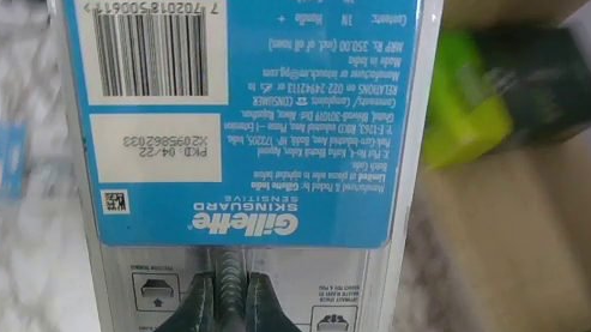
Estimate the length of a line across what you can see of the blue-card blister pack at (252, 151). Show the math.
True size ≈ 8.6 cm
Edge pixels: (74, 151), (418, 151)
Size in the image = 418 − 74 = 344 px
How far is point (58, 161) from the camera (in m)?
0.527
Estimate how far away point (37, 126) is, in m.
0.534
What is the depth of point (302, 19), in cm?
10.1
